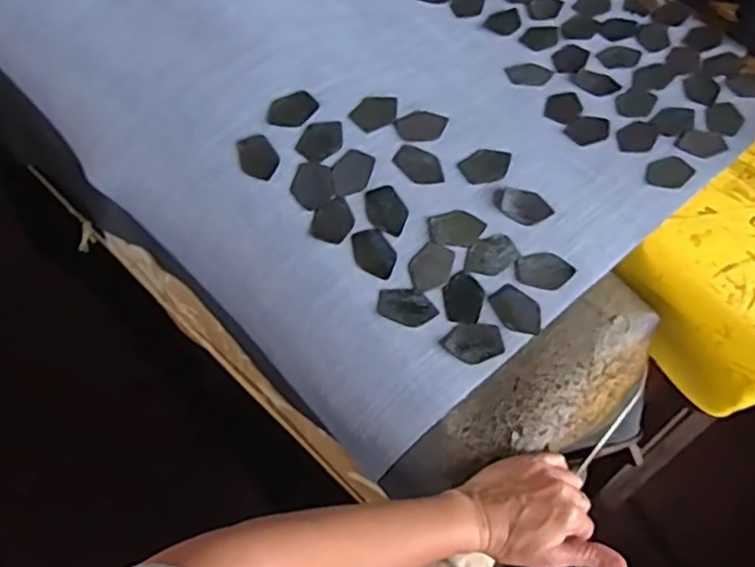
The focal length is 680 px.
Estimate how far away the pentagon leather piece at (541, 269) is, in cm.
64.3
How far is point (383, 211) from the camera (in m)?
0.660
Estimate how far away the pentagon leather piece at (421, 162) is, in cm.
68.5
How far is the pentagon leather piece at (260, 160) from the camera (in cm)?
67.4
